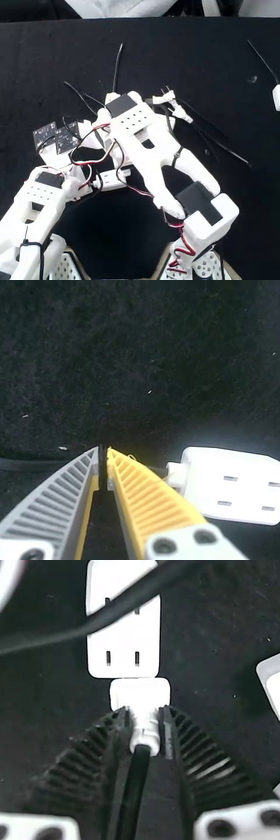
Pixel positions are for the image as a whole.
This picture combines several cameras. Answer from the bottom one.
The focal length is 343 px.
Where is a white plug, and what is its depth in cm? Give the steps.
Pixel: (140, 695)
Endpoints: (140, 679), (140, 744)
Span in the image = 744 - 679 = 65 px
Physical span ≈ 2.5 cm
Depth = focal length · physical span / span in the image = 343 · 2.5 / 65 = 13.2 cm
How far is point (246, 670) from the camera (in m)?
0.163
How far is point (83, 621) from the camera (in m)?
0.154
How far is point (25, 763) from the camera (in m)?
0.197
